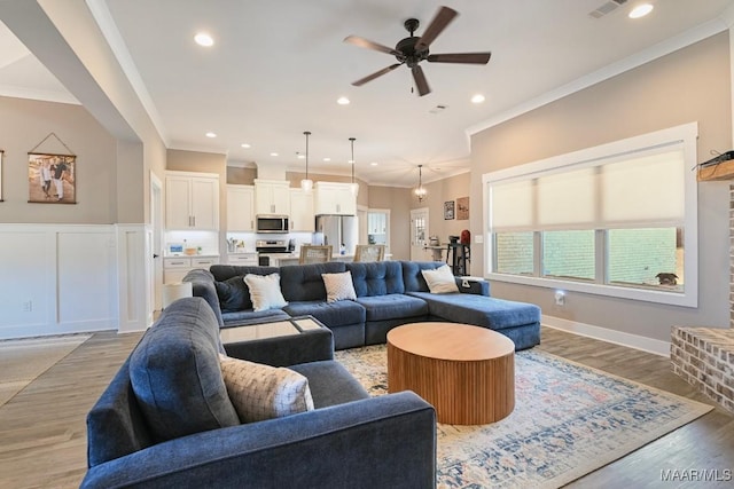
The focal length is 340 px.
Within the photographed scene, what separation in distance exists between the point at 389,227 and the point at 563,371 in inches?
286

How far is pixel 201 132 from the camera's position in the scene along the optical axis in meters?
5.52

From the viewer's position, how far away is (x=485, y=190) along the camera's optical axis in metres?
5.29

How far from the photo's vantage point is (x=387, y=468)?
0.97m

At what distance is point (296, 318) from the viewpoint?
2.76 m

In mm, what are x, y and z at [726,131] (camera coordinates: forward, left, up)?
(2881, -3046, 962)

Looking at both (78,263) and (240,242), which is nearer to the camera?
(78,263)

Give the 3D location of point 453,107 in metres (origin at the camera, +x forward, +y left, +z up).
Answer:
(4.59, -1.17, 1.86)

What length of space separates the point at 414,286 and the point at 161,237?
436 centimetres

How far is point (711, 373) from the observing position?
2389 millimetres

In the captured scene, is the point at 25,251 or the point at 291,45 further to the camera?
the point at 25,251

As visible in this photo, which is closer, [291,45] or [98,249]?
[291,45]

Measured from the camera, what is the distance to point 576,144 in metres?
4.02

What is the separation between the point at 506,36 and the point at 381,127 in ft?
8.43

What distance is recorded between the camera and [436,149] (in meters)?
6.64

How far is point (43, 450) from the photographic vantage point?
1.91 meters

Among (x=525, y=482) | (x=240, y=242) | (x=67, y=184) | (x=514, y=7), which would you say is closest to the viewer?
(x=525, y=482)

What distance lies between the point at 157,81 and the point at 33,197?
7.08 ft

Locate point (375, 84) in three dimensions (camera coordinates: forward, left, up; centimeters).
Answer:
(386, -10, 182)

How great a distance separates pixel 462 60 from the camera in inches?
107

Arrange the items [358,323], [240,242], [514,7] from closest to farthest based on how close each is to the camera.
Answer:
1. [514,7]
2. [358,323]
3. [240,242]

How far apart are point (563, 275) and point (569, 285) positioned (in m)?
0.26

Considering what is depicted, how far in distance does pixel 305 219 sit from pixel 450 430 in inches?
249
